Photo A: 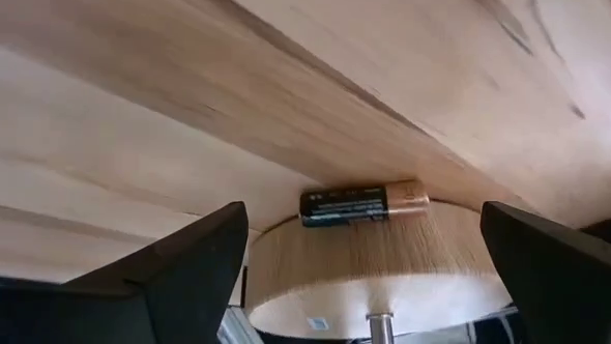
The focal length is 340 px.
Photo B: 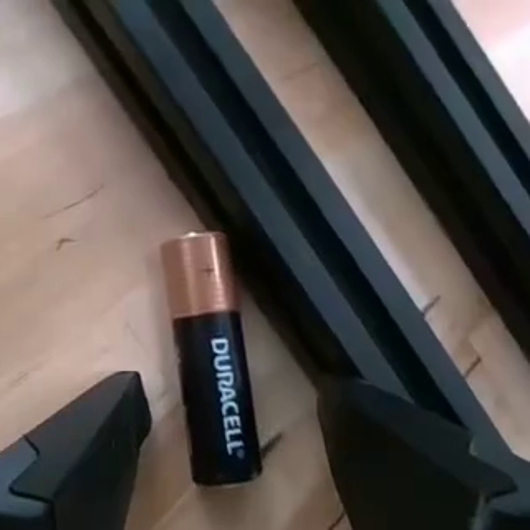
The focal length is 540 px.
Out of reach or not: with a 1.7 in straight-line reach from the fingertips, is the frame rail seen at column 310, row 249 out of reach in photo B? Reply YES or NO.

NO

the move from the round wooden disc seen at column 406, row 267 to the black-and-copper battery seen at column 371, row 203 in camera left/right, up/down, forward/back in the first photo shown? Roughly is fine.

Left: 1 in, up: 1 in and back: 0 in

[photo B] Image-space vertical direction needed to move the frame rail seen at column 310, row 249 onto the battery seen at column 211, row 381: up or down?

Down

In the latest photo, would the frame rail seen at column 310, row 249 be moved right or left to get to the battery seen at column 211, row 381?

Left

